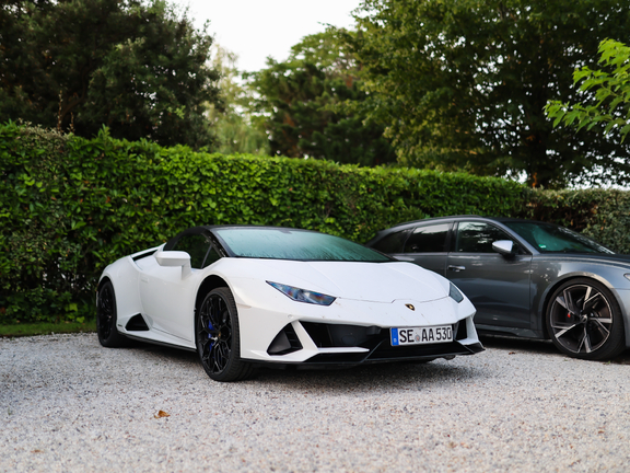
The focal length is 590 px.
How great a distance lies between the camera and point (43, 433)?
317 cm

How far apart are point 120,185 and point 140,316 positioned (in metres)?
2.58

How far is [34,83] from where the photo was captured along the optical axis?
1671cm

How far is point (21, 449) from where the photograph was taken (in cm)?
291

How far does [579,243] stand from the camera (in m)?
6.70

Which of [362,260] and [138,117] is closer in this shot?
[362,260]

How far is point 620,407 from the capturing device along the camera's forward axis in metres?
3.76

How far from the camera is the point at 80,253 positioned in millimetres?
7559

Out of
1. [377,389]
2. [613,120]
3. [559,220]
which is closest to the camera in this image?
[377,389]

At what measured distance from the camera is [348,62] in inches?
1356

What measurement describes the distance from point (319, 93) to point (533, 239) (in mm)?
26558

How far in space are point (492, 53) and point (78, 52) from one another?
11.5m

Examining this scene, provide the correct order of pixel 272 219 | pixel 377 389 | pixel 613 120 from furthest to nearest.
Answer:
pixel 272 219, pixel 613 120, pixel 377 389

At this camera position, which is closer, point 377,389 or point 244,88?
point 377,389

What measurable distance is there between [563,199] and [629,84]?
4068 mm

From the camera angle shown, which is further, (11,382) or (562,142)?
(562,142)

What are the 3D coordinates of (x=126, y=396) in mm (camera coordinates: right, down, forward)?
(-1276, 1083, 3999)

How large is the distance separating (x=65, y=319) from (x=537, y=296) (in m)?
5.77

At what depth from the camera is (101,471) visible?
2611 millimetres

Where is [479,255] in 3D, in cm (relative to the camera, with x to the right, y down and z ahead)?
(184, 21, 665)

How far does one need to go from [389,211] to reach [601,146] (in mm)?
10721

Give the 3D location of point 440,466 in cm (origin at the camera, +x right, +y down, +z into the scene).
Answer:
(57, 104, 270)

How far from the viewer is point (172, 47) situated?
55.3 ft
